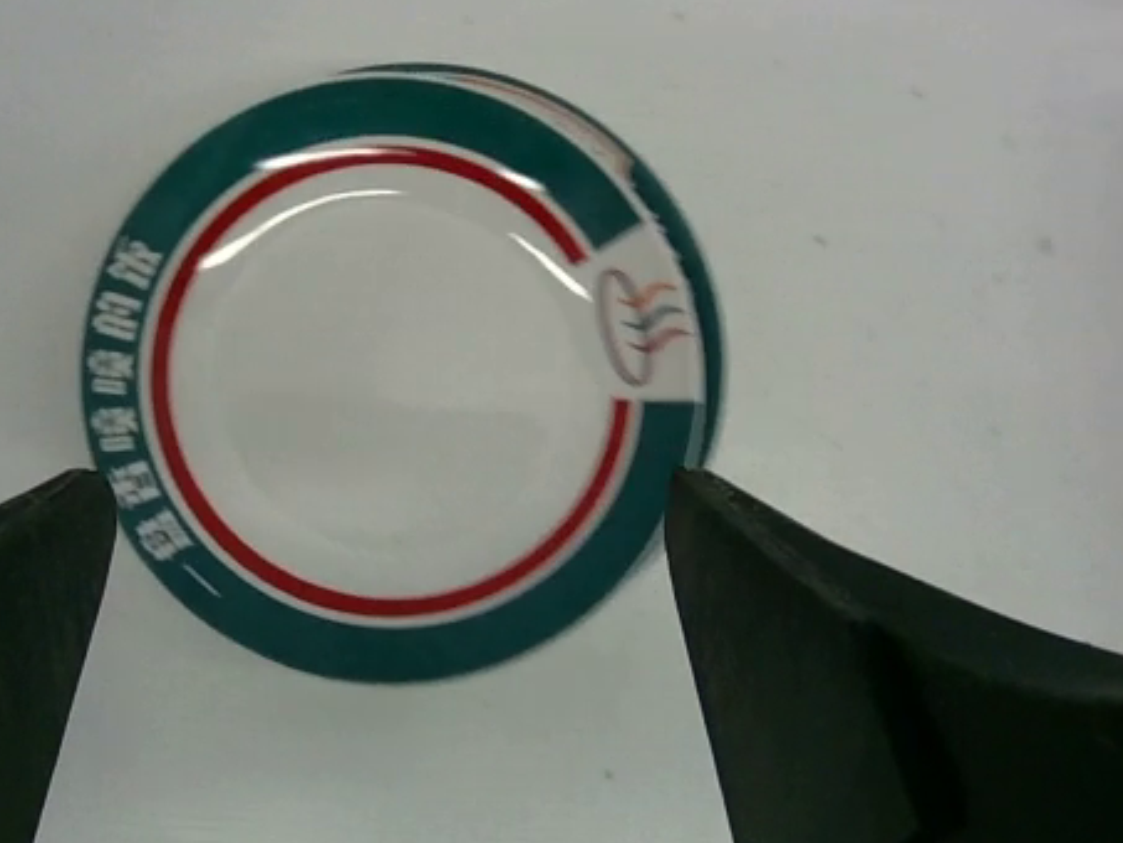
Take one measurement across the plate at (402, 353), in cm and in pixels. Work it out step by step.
True size ≈ 20.5 cm
Edges: (287, 95), (522, 650)
Size in pixels = √((522 - 287)² + (650 - 95)²) = 603 px
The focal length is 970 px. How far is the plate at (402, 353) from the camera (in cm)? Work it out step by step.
Distance = focal length · true size / size in pixels = 970 · 20.5 / 603 = 33.0 cm
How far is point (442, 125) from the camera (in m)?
0.348
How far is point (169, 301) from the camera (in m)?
0.335
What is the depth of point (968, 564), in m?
0.367
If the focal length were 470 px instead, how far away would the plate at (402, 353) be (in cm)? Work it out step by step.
Distance = focal length · true size / size in pixels = 470 · 20.5 / 603 = 16.0 cm
